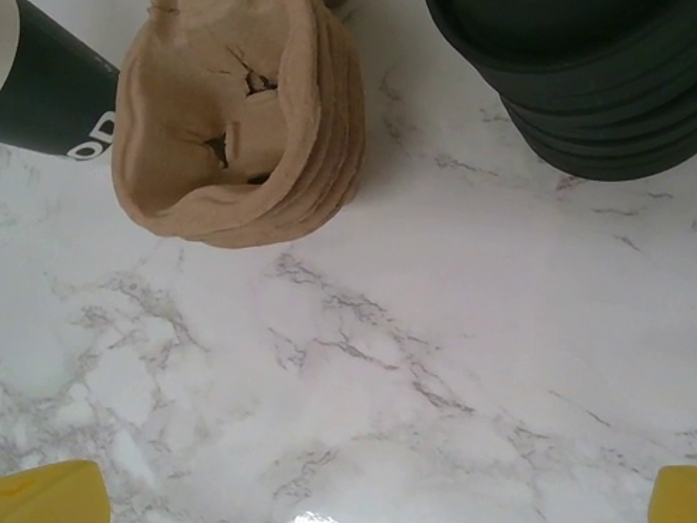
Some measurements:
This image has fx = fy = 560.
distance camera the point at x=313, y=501 That's 26.4cm.
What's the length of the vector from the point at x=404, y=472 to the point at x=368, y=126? Straight line: 16.6cm.
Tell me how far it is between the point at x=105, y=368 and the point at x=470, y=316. Roughly 23.1cm.
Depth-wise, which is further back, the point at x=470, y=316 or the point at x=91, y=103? Looks like the point at x=91, y=103.
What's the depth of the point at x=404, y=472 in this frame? Looks like 24.5cm.
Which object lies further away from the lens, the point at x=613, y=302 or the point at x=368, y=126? Looks like the point at x=368, y=126.
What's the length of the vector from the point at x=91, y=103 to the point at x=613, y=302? Roughly 28.9cm in a straight line.
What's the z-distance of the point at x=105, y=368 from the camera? I'd estimate 34.4cm.
